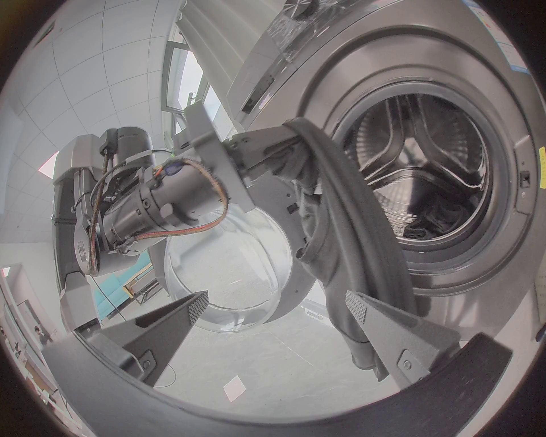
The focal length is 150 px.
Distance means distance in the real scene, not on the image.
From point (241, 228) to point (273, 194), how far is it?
100 mm

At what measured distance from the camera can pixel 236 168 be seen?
0.107 meters

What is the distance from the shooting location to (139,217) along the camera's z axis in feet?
0.316

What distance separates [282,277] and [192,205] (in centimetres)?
27.7

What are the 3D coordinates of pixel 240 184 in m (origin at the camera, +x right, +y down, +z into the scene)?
(-0.025, -0.026, 0.113)

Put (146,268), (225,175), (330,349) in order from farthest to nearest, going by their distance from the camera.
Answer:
1. (146,268)
2. (330,349)
3. (225,175)

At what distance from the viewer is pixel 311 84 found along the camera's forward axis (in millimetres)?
174

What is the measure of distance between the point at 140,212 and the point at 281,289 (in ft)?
1.055

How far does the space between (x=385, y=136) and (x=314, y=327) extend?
0.716 metres

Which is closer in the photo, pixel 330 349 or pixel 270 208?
pixel 270 208

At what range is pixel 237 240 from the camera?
1.037ft

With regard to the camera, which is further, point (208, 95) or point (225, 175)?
point (208, 95)

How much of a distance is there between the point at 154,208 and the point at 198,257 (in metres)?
0.254

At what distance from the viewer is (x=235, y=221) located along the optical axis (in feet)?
0.982

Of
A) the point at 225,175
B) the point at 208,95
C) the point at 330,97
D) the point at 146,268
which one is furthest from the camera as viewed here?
the point at 146,268

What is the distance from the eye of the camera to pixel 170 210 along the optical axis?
0.100m

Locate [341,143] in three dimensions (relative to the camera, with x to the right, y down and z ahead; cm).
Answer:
(11.1, -12.2, 21.3)

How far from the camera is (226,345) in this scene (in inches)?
22.78

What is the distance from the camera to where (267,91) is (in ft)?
0.742

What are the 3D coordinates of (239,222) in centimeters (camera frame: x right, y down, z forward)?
(-6.9, 0.9, 30.0)

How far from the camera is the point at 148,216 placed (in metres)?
0.098

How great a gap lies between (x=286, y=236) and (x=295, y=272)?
0.302ft

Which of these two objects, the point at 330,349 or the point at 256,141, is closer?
the point at 256,141
